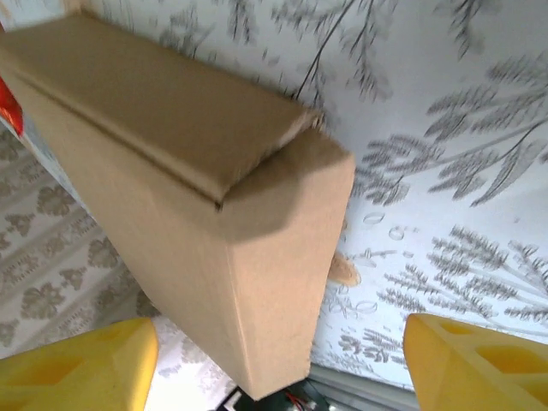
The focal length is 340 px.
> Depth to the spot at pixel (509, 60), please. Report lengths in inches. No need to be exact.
It's 3 in away.
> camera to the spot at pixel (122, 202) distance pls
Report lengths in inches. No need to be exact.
Roughly 7 in.
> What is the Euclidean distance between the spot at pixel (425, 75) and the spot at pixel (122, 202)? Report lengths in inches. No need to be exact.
Close to 6 in.
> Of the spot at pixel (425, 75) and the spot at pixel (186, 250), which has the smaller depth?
The spot at pixel (425, 75) is nearer the lens.
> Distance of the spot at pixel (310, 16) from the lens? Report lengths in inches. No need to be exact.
Around 4 in.
